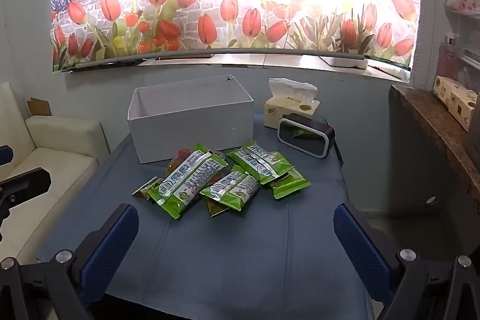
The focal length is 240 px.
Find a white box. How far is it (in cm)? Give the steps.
Position in the image: (209, 112)
Edge pixels: (129, 127), (252, 107)
Span in the image = sqrt((252 - 129)**2 + (127 - 107)**2) = 125 px
True span ~ 28.1 cm
Depth = focal length * true span / span in the image = 240 * 28.1 / 125 = 54.0 cm
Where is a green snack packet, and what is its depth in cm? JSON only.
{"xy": [233, 190], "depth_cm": 40.1}
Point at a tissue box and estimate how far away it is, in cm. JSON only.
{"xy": [277, 107], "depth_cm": 61.0}
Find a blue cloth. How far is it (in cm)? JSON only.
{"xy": [271, 264], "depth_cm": 32.1}
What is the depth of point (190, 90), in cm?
68.0
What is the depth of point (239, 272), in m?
0.311
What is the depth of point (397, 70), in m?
0.694
